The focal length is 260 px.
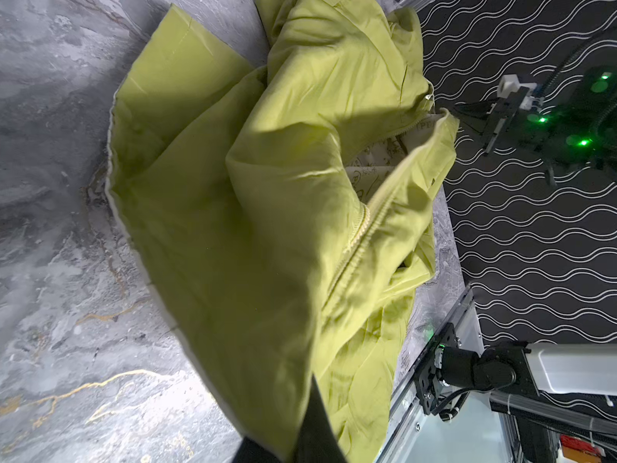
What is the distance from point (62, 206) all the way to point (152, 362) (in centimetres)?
12.4

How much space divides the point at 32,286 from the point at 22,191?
0.186 feet

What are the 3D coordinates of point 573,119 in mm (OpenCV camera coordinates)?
(397, -158, 407)

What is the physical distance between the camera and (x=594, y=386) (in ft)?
1.252

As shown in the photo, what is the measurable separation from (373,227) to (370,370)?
0.732 feet

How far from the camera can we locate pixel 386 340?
36.1 centimetres

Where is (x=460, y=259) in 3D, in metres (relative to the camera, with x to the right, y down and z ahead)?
(0.413, 0.069, 0.739)

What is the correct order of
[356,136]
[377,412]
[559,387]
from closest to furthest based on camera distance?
[356,136]
[377,412]
[559,387]

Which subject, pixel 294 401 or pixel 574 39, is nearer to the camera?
pixel 294 401

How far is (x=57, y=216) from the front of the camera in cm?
16.2

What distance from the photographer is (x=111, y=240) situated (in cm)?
18.2

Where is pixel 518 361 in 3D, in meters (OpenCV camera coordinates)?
(0.324, 0.187, 0.433)

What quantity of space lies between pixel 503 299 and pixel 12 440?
2.794ft

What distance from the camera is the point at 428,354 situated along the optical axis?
0.503 m

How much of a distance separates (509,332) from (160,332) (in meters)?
0.801

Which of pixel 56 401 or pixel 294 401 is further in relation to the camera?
pixel 56 401

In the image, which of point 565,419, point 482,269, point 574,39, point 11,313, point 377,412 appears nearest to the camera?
point 11,313

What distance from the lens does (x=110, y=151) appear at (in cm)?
17.3

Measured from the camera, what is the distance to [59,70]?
168 mm

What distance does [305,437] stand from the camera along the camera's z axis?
0.230ft

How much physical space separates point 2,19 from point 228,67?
0.156 m

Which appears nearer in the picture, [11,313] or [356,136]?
[11,313]

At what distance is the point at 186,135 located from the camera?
19.9 cm
